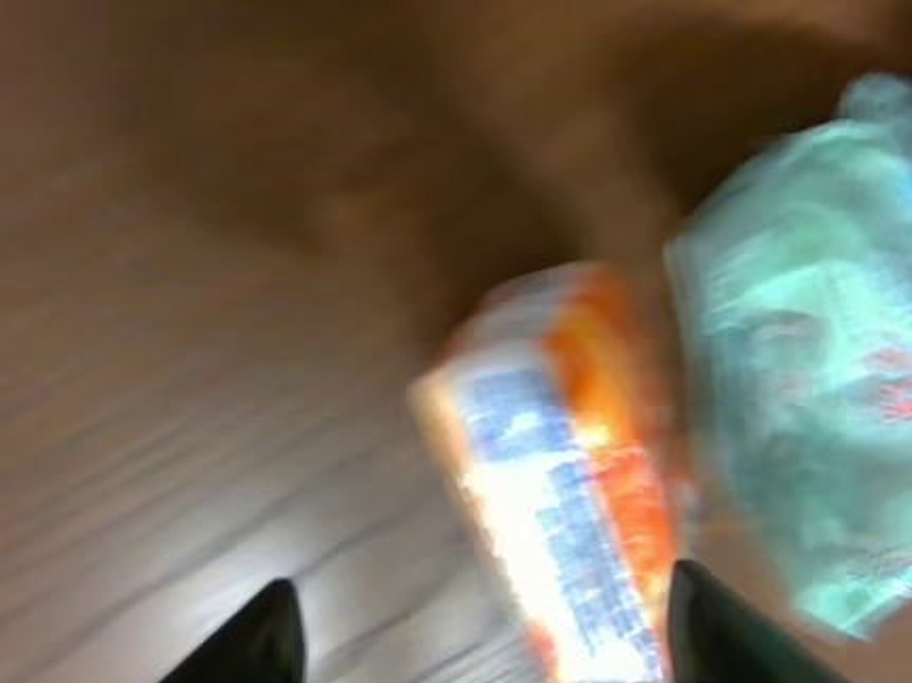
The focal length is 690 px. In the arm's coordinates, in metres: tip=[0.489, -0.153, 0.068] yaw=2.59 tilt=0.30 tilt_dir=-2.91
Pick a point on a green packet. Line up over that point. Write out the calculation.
Green packet: pixel (828, 305)
Where the gripper would land: (403, 460)
Offset right in the picture ≈ 0.076 m
Offset up in the picture ≈ 0.040 m
Picture right, in the arm's axes = (cos(yaw), sin(yaw)) = (cos(2.59), sin(2.59)) = (-0.852, 0.524)
Picture up, in the arm's axes = (-sin(yaw), cos(yaw)) = (-0.524, -0.852)
Move = offset right × picture right + offset up × picture up = 0.076 × (-0.852, 0.524) + 0.040 × (-0.524, -0.852) = (-0.086, 0.006) m
Target = tip + move = (0.489, -0.153) + (-0.086, 0.006) = (0.403, -0.147) m
Length of the move = √((-0.086)² + 0.006²) = 0.086 m
Lined up before moving (within 0.02 m)? 0.086 ≥ 0.02, so no
